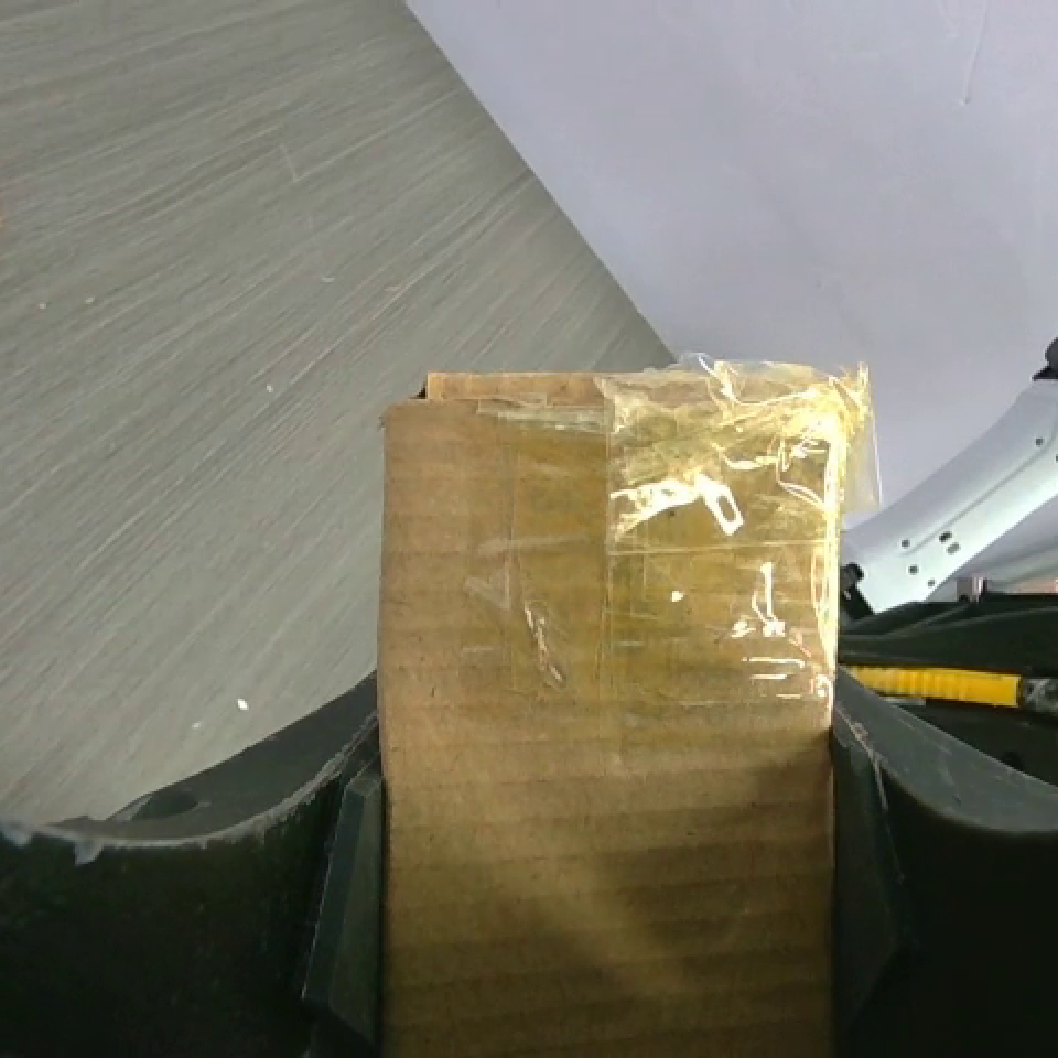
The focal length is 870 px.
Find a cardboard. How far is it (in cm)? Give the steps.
Location: (607, 671)
Endpoints: (383, 712), (830, 720)
Span in the image = √((830 − 383)² + (720 − 712)²) = 447 px
True span ≈ 4.9 cm
Depth = focal length × true span / span in the image = 870 × 4.9 / 447 = 9.5 cm
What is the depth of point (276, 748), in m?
0.09
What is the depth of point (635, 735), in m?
0.10
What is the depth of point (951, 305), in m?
0.75
